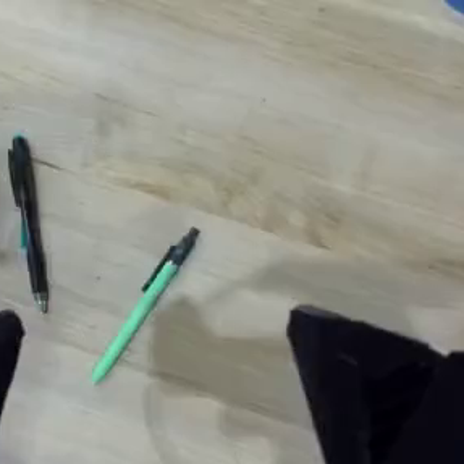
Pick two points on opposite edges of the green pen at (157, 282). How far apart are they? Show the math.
True size ~ 14.5 cm
Endpoints: (92, 381), (194, 228)
Size in the image = sqrt((194 - 92)**2 + (381 - 228)**2) = 184 px
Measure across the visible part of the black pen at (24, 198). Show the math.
True size ~ 14.2 cm
Endpoints: (16, 136), (41, 311)
Size in the image = sqrt((41 - 16)**2 + (311 - 136)**2) = 177 px
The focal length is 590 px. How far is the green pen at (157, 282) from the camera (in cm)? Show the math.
Distance = focal length * true size / size in the image = 590 * 14.5 / 184 = 46.5 cm
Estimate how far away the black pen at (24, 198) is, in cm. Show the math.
Distance = focal length * true size / size in the image = 590 * 14.2 / 177 = 47.3 cm
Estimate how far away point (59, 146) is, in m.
0.48
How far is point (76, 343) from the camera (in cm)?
47.4
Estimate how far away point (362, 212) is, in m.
0.45
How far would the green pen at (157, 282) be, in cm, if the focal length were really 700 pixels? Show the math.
Distance = focal length * true size / size in the image = 700 * 14.5 / 184 = 55.2 cm
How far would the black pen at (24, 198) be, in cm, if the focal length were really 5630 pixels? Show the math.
Distance = focal length * true size / size in the image = 5630 * 14.2 / 177 = 451.7 cm
